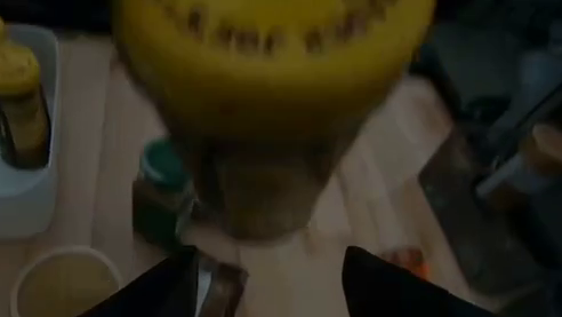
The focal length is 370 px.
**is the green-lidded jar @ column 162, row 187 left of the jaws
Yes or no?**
Yes

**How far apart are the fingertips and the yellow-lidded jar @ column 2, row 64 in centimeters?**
28.5 centimeters away.

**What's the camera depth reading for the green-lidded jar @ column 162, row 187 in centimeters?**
About 27.4 centimeters from the camera.

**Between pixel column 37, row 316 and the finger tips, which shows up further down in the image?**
In the image, pixel column 37, row 316 appears further down.

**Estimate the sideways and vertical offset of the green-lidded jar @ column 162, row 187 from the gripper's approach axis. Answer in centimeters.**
It's 6.8 centimeters left and 3.3 centimeters down in the gripper's frame.

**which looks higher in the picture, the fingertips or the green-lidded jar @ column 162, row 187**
The green-lidded jar @ column 162, row 187 is higher in the picture.

